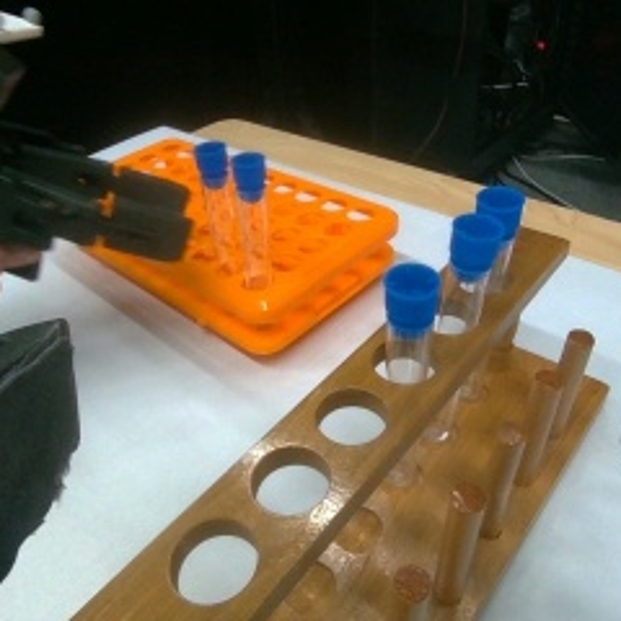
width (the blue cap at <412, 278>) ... 14 mm
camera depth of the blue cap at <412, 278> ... 166 mm
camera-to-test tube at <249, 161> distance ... 261 mm
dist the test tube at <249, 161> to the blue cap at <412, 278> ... 124 mm
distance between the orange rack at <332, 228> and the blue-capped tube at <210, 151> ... 99 mm
